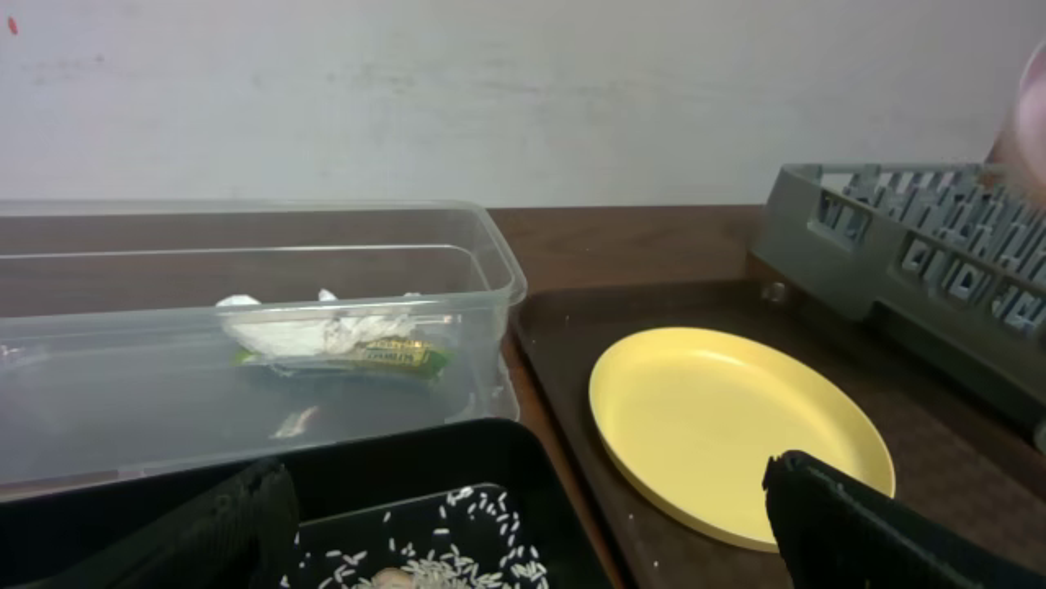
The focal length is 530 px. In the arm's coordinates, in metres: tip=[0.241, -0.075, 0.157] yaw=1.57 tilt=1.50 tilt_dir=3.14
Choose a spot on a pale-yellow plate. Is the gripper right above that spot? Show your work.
Pale-yellow plate: pixel (710, 403)
Where the gripper would land: below the image
Error right in the image: about 0.149 m
Error up in the image: about 0.217 m
Image right, in the arm's axes = (cos(yaw), sin(yaw)) = (cos(1.57), sin(1.57)) = (0.001, 1.000)
Image up, in the arm's axes = (-sin(yaw), cos(yaw)) = (-1.000, 0.001)
Move = error right * image right + error up * image up = 0.149 * (0.001, 1.000) + 0.217 * (-1.000, 0.001) = (-0.217, 0.149) m
Goal = tip + move = (0.241, -0.075) + (-0.217, 0.149) = (0.024, 0.074) m
Length of the move = sqrt((-0.217)^2 + 0.149^2) = 0.263 m
Lined up (within 0.02 m)? 0.263 >= 0.02, so no
